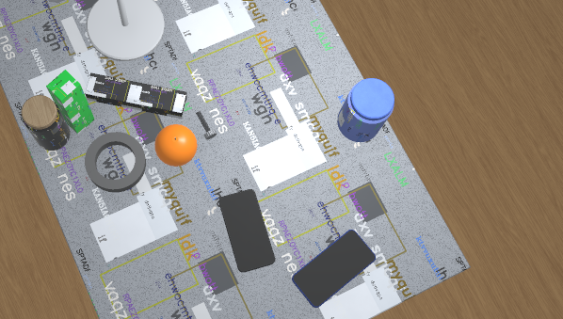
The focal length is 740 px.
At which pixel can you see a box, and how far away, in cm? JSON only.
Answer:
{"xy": [71, 101], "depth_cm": 127.6}

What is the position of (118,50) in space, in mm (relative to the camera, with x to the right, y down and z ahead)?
(-328, -219, 1461)

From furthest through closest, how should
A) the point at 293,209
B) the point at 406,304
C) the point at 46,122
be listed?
the point at 406,304, the point at 293,209, the point at 46,122

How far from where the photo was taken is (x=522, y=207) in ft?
7.86

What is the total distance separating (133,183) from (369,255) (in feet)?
1.53

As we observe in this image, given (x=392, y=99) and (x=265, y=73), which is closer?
(x=392, y=99)

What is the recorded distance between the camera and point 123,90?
4.643 feet

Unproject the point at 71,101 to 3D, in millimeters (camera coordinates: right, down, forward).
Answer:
(-369, -102, 1276)

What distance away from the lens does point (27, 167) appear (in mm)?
2264

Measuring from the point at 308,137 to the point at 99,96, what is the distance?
0.42 meters

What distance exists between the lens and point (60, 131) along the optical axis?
52.70 inches

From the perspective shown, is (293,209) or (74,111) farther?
(293,209)

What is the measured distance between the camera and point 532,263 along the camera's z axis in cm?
234.6

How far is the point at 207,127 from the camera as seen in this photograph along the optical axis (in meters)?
1.43

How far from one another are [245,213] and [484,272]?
1181 millimetres

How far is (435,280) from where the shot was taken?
4.625 feet

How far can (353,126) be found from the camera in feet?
4.59

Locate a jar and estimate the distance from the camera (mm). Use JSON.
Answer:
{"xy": [365, 109], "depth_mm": 1346}

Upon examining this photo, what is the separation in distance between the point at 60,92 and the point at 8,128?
1.15 m
